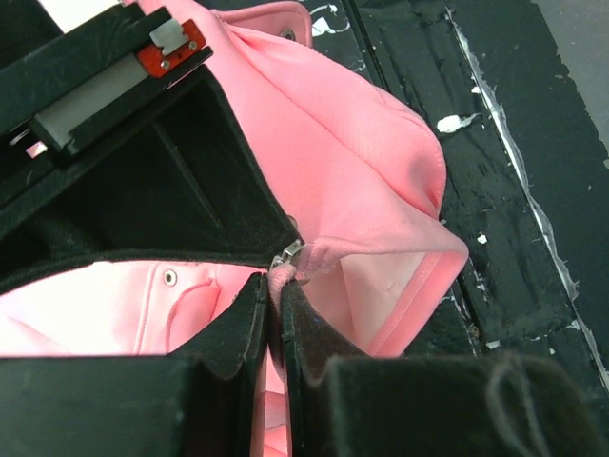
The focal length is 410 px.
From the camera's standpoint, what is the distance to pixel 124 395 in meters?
0.031

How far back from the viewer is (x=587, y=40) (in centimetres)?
30.0

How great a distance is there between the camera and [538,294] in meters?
0.300

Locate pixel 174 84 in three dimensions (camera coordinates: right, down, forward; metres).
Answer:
(-0.036, -0.040, 0.113)

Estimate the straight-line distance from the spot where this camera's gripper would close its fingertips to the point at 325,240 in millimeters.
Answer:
32

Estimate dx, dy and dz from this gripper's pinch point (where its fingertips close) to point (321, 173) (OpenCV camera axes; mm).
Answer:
(18, -44, 37)

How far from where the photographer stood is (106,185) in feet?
0.376

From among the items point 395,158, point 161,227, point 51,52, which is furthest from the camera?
point 395,158

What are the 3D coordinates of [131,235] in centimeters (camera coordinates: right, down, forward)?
(-5.2, 0.2, 12.1)

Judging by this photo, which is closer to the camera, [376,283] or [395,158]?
[395,158]

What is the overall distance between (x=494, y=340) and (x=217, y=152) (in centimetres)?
26.2

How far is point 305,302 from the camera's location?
0.367ft

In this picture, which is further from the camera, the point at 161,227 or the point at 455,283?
the point at 455,283

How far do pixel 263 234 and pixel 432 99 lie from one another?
0.234 metres

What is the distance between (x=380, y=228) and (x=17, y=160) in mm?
131

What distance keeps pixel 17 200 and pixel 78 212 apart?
18 mm

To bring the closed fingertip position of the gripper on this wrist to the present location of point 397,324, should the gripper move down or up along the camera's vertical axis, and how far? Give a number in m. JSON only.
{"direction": "down", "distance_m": 0.047}

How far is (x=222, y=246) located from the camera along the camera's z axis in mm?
142

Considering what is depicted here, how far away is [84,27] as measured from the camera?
92 mm

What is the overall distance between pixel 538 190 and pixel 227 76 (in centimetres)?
23.1

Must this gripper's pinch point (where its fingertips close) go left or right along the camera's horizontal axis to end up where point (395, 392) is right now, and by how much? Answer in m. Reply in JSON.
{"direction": "right", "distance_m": 0.018}

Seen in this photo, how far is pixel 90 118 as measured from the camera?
95 millimetres

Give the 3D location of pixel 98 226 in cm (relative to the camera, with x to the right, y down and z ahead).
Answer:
(-5.9, -0.1, 11.4)

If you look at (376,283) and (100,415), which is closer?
(100,415)

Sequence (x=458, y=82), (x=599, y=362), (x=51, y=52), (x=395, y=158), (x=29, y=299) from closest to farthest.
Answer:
(x=51, y=52)
(x=395, y=158)
(x=599, y=362)
(x=458, y=82)
(x=29, y=299)

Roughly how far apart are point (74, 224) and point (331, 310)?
0.756ft

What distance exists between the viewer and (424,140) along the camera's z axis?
21.0 centimetres
